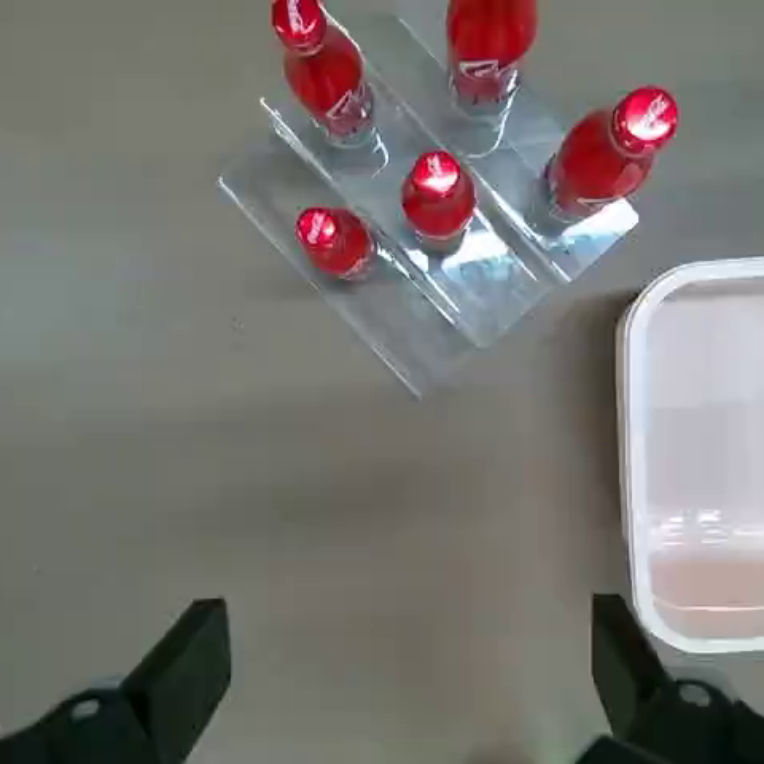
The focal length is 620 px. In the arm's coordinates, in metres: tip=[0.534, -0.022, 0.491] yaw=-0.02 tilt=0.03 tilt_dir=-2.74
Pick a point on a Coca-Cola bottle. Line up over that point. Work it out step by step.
Coca-Cola bottle: pixel (440, 199)
Where the gripper would land: (454, 377)
Gap right in the image ≈ -0.002 m
Gap up in the image ≈ 0.135 m
Image right, in the arm's axes = (cos(yaw), sin(yaw)) = (cos(-0.02), sin(-0.02)) = (1.000, -0.020)
Image up, in the arm's axes = (-sin(yaw), cos(yaw)) = (0.020, 1.000)
Move = gap right × image right + gap up × image up = -0.002 × (1.000, -0.020) + 0.135 × (0.020, 1.000) = (0.001, 0.135) m
Goal = tip + move = (0.534, -0.022) + (0.001, 0.135) = (0.535, 0.113) m
Length of the move = √(0.001² + 0.135²) = 0.135 m
Lined up to begin with (within 0.02 m)? 0.135 ≥ 0.02, so no
